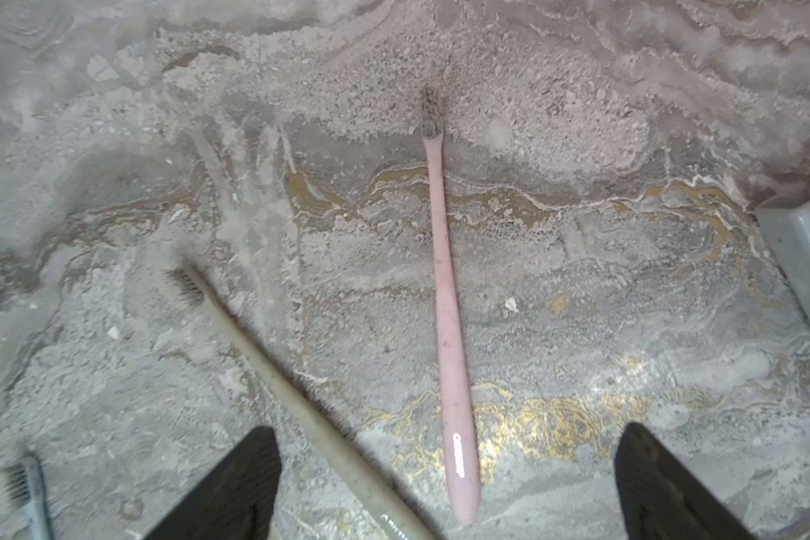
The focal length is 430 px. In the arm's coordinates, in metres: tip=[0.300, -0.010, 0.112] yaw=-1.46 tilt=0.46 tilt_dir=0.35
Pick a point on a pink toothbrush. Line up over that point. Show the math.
Pink toothbrush: pixel (452, 365)
Where the gripper would land: (480, 320)
Offset right in the image ≈ -0.013 m
Offset up in the image ≈ -0.019 m
Image right, in the arm's axes = (cos(yaw), sin(yaw)) = (cos(-1.46), sin(-1.46)) = (0.111, -0.994)
Image up, in the arm's axes = (-sin(yaw), cos(yaw)) = (0.994, 0.111)
Move = offset right × image right + offset up × image up = -0.013 × (0.111, -0.994) + (-0.019) × (0.994, 0.111) = (-0.020, 0.011) m
Target = tip + move = (0.300, -0.010) + (-0.020, 0.011) = (0.280, 0.001) m
Length of the move = √((-0.020)² + 0.011²) = 0.023 m
Lined up before the move (within 0.02 m)? 0.023 ≥ 0.02, so no
